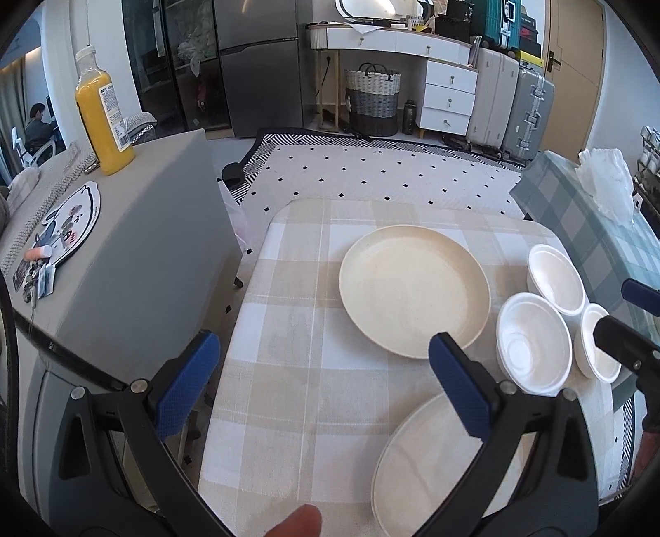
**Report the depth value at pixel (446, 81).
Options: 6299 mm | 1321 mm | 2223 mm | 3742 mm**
1321 mm

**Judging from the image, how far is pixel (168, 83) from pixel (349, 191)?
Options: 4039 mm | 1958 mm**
1958 mm

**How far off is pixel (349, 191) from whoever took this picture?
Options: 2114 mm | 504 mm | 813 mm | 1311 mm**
1311 mm

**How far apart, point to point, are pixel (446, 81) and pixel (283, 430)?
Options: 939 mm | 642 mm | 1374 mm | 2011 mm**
2011 mm

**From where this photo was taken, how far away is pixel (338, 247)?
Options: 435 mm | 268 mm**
435 mm

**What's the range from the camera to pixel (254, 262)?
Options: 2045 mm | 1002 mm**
1002 mm

